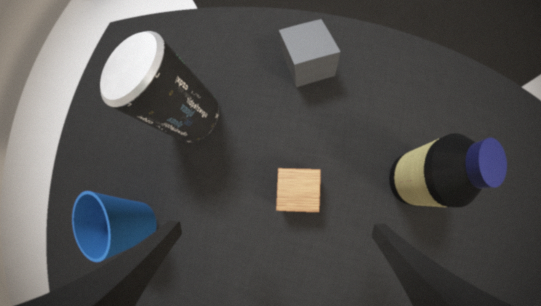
Determine whether the can at (158, 89) is positioned farther from the camera than the cup at (120, 221).
no
Determine whether the spot at (422, 102) is positioned farther from the camera than the cube at (298, 190).
yes
Determine whether the bottle at (448, 171) is positioned farther from the camera than the spot at (412, 240).
no
